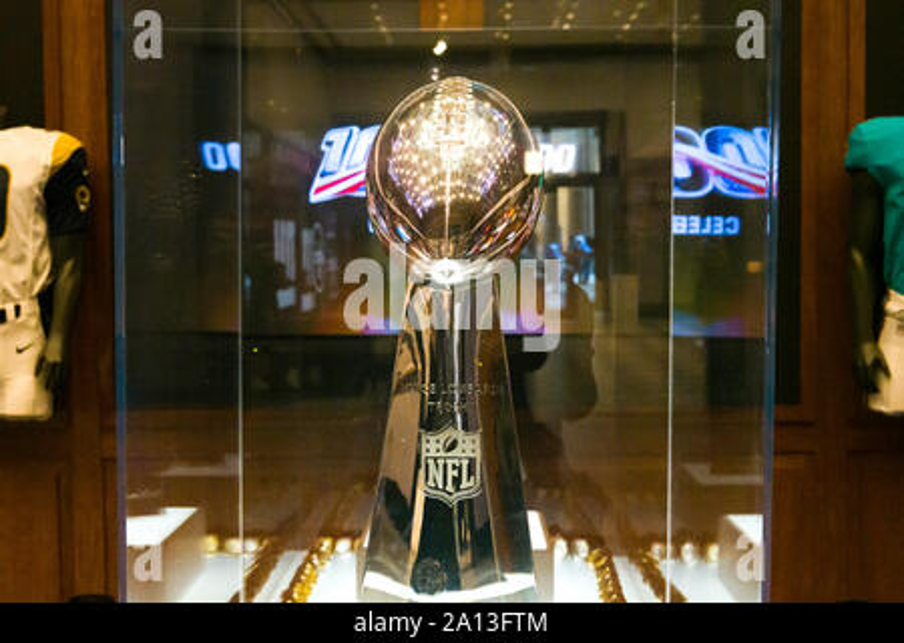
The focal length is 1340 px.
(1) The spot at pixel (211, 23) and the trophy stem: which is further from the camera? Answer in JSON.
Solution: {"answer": "spot at pixel (211, 23)"}
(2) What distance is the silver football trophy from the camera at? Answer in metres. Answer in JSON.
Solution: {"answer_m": 1.44}
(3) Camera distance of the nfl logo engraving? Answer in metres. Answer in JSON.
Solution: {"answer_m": 1.42}
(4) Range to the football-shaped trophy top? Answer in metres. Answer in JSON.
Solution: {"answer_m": 1.35}
